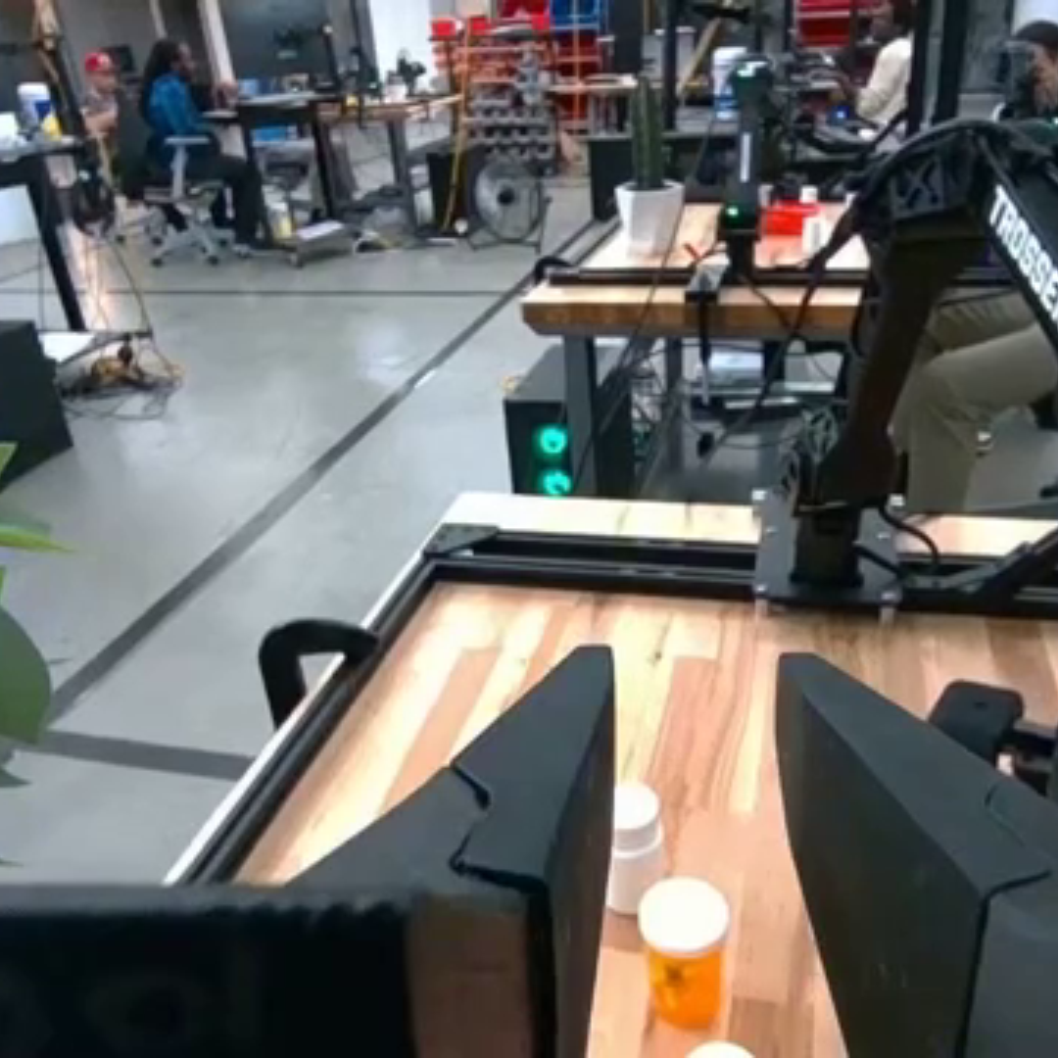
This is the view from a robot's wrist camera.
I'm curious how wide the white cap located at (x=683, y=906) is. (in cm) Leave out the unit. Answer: 4.5
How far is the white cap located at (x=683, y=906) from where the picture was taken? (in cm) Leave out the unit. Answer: 48.7
